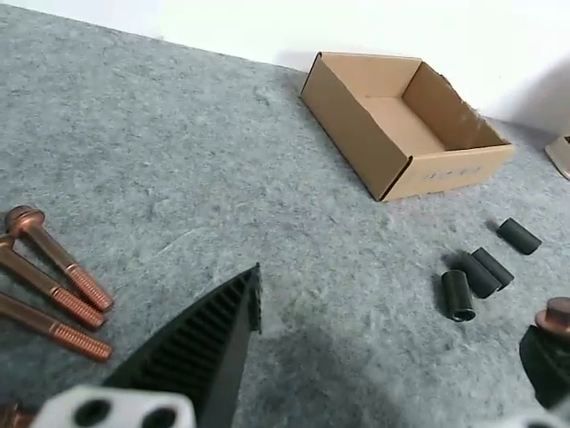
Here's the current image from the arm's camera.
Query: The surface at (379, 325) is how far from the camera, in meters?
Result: That's 0.268 m.
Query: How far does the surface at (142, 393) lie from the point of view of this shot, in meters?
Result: Estimated at 0.076 m.
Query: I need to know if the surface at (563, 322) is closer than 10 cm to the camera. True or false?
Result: False.
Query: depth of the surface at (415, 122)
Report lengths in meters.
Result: 0.471 m or so.
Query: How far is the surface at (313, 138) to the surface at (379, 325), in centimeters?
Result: Around 19.2 cm, point to point.
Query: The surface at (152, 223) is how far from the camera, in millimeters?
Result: I'd say 262 mm.
